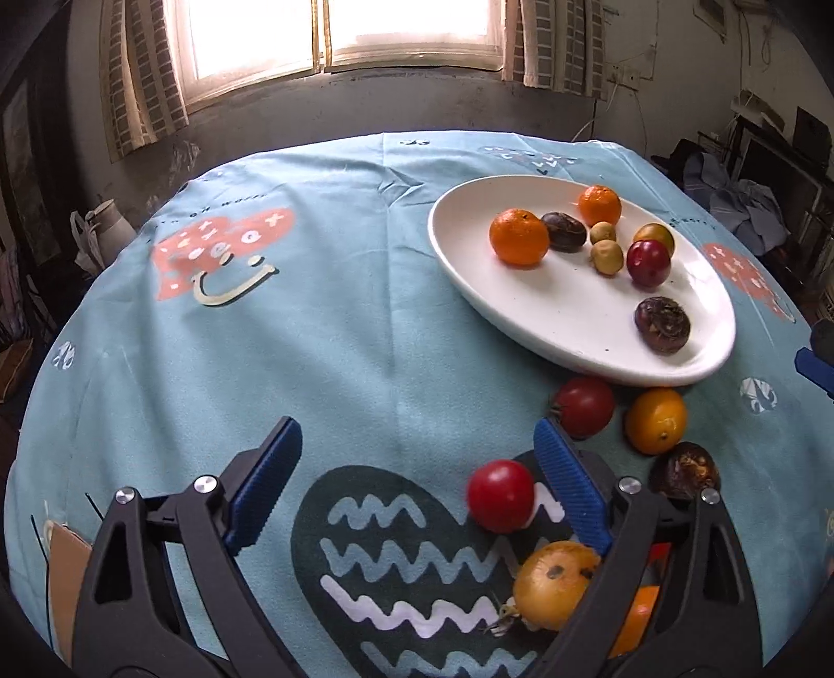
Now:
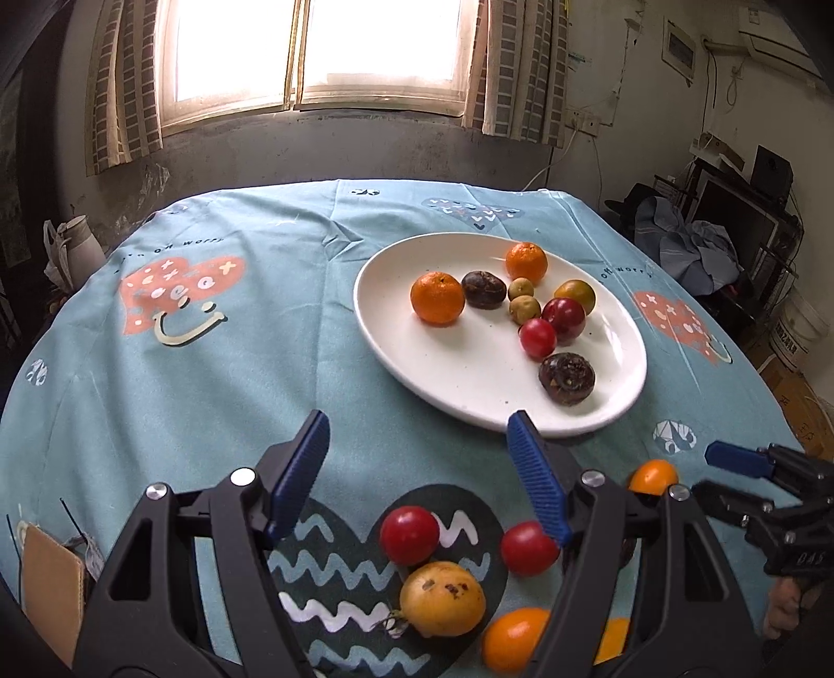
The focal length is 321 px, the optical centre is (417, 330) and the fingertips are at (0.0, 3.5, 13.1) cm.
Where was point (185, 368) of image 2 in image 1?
[232, 329]
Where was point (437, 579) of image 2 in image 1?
[565, 564]
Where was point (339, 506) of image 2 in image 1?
[431, 482]
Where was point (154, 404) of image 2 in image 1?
[195, 374]
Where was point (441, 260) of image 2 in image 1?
[513, 202]
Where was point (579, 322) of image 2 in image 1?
[666, 266]
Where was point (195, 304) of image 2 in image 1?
[240, 259]
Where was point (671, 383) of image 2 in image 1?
[751, 337]
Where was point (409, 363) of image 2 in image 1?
[499, 307]
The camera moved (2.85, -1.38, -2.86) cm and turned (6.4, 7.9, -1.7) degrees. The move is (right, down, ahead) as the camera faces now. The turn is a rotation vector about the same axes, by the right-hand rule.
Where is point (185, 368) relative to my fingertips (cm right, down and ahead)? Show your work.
Match in image 1: (232, 329)
Lens distortion: too large to triangulate
Estimated depth ~ 19.2 cm
Right of the camera ~ -17.2 cm
Down from the camera ~ 2.8 cm
Offset = (right, down, depth) - fingertips = (-17.2, 2.8, 19.2) - (0.0, 3.5, 13.1) = (-17.2, -0.7, 6.1) cm
Between the fingers? no
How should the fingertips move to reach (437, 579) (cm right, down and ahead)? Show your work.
Match in image 1: (565, 564)
Lens distortion: too large to triangulate
Estimated depth ~ 10.5 cm
Right of the camera ~ 0.9 cm
Down from the camera ~ 10.5 cm
Offset = (right, down, depth) - fingertips = (0.9, 10.5, 10.5) - (0.0, 3.5, 13.1) = (0.9, 7.0, -2.6) cm
Between the fingers? no
